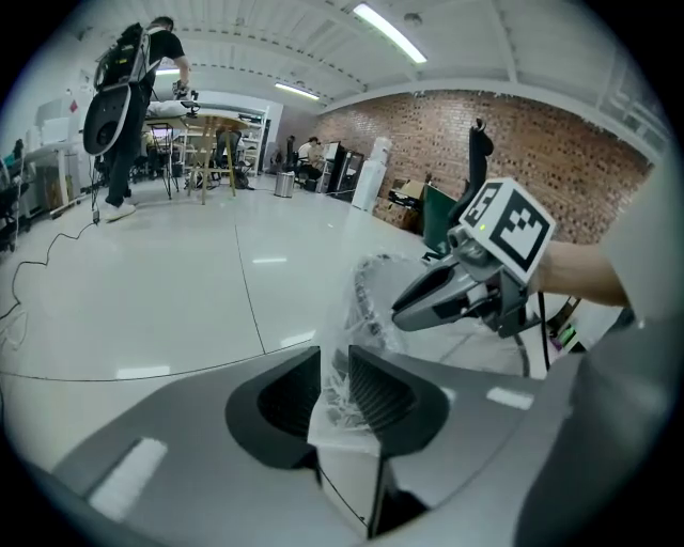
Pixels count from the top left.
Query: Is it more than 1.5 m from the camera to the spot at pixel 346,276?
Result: no
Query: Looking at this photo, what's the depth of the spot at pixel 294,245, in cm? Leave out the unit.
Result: 79.8
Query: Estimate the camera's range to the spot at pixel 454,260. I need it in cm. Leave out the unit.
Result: 16.5
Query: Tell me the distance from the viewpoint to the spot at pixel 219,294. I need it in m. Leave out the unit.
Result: 0.405
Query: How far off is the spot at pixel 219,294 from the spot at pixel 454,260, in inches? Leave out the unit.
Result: 21.3
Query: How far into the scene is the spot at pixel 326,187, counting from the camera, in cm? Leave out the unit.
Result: 344.7
